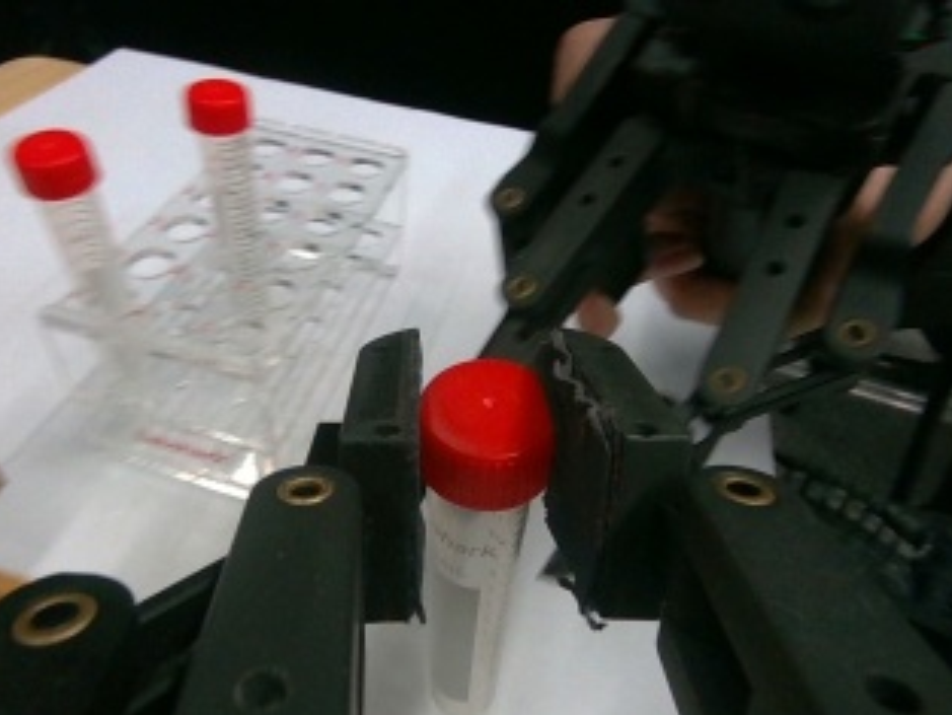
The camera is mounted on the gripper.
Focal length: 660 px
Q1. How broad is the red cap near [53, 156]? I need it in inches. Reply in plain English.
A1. To grasp the red cap near [53, 156], the gripper must open about 0.7 in.

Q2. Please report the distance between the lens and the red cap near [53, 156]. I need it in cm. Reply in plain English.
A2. The depth of the red cap near [53, 156] is 17.8 cm.

